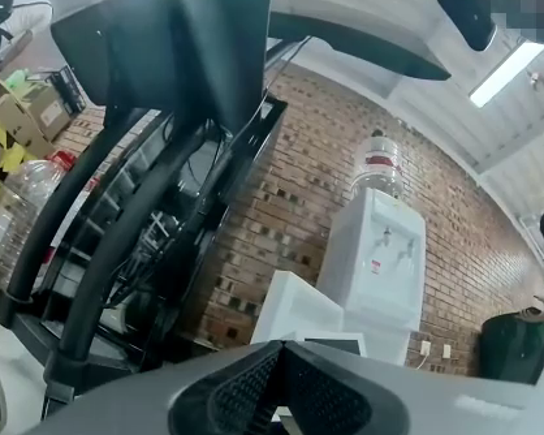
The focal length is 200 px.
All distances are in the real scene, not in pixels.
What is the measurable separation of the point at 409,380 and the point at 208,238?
42.9cm

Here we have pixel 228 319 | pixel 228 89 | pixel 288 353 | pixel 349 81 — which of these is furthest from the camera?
pixel 349 81

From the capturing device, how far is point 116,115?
1.191 feet

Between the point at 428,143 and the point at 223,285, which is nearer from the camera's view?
the point at 223,285

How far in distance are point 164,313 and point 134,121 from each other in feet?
1.422

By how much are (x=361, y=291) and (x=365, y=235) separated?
174 mm

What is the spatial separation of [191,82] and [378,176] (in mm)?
750

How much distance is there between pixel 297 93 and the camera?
4.787ft

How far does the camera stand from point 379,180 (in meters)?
0.765

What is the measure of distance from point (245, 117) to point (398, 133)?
1.837 m

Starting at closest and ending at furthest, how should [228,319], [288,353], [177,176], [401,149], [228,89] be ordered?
1. [288,353]
2. [228,89]
3. [177,176]
4. [228,319]
5. [401,149]

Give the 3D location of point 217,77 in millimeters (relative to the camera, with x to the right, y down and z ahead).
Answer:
(-84, -221, 279)

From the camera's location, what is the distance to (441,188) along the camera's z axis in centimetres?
143.9

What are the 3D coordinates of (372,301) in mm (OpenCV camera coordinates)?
(275, 221, 460)

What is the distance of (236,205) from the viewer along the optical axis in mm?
558

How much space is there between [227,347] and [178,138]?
0.735 m

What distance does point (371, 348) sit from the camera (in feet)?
1.381

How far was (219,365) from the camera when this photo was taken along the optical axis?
70mm

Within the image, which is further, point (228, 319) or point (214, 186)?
point (228, 319)

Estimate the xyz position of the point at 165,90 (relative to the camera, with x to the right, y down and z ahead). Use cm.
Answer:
(-19.3, -23.9, 31.7)

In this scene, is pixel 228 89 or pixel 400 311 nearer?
pixel 228 89

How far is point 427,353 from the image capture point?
0.798 m

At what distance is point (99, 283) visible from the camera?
8.59 inches
